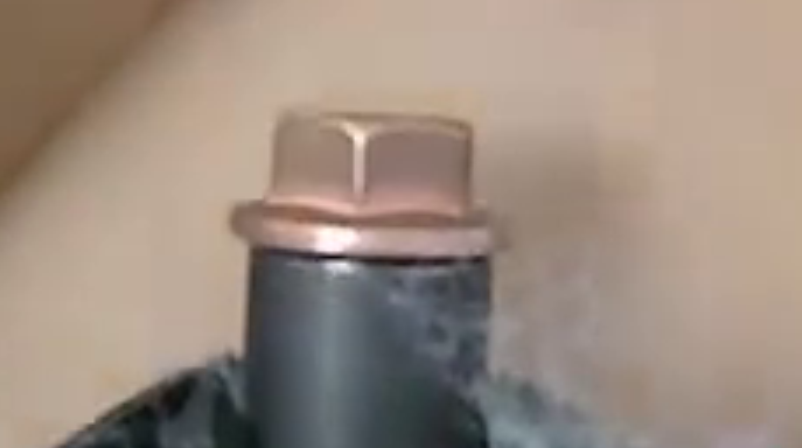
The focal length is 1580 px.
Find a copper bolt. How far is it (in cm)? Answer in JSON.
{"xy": [365, 183], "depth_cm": 11.6}
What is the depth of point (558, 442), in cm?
11.2
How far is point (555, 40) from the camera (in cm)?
18.8
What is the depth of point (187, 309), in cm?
17.5
